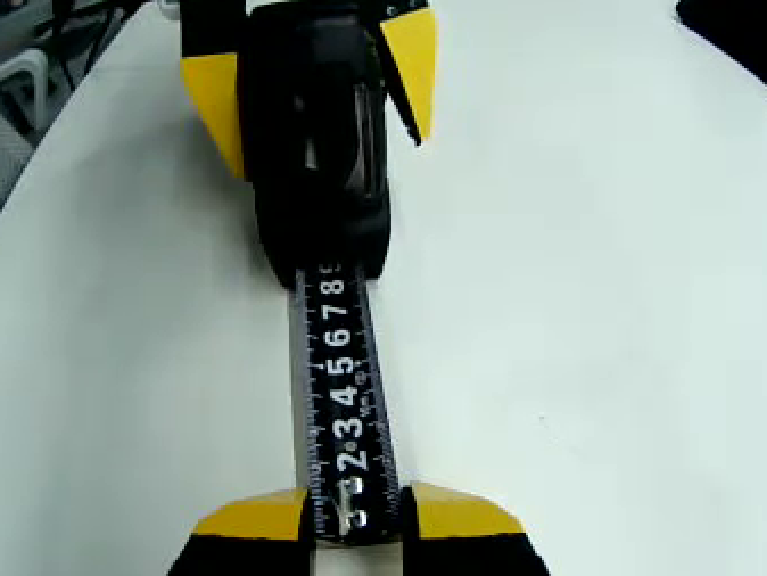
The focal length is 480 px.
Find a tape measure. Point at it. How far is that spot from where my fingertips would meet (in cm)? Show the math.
Where the fingertips would meet: pixel (357, 485), depth ≈ 12.5 cm
Tape measure: pixel (353, 483), depth ≈ 11.6 cm
Forward = object depth - fingertip depth = 11.6 - 12.5 = -0.9 cm
Right of the fingertips ≈ -0.1 cm
Down from the fingertips ≈ -0.5 cm
Distance = sqrt(forward^2 + right^2 + down^2) = sqrt((-0.9)^2 + (-0.1)^2 + (-0.5)^2) = 1.0 cm
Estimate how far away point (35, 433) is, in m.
0.14
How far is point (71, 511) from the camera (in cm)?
12.1
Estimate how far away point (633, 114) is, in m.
0.24
